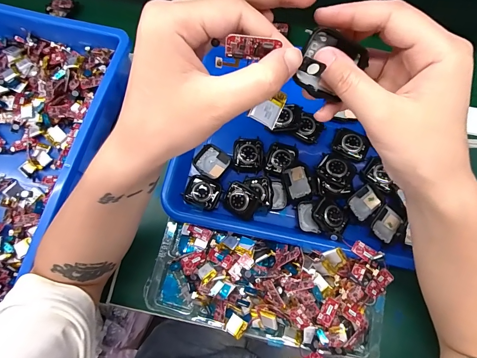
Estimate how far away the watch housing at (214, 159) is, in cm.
36.5
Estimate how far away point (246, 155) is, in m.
0.358
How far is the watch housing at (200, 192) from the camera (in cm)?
35.5
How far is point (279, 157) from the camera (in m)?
0.352
